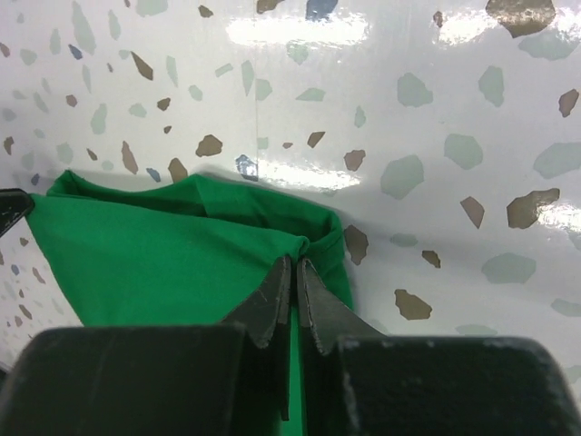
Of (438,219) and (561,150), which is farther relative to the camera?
(438,219)

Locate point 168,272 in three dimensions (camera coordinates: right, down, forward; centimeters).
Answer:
(-7.9, 3.0, 21.7)

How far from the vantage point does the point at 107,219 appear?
219 millimetres

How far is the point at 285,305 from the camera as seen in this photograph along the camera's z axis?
0.313 ft

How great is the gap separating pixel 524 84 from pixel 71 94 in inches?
9.77

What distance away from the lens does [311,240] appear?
181 millimetres

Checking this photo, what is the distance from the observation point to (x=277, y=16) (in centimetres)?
15.1

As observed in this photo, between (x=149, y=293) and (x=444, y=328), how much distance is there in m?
0.181

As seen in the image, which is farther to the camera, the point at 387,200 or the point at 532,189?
the point at 387,200

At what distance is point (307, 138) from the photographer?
0.166 m

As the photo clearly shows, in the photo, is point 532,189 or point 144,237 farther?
point 144,237

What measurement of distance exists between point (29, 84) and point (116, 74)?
87 millimetres

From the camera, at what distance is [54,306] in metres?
0.348

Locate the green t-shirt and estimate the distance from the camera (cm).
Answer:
(162, 254), 21.1 cm

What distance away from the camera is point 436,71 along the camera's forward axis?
0.436 feet

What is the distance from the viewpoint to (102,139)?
228 mm

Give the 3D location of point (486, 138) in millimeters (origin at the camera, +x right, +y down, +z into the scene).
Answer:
(71, -32, 134)

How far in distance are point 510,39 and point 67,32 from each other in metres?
0.230
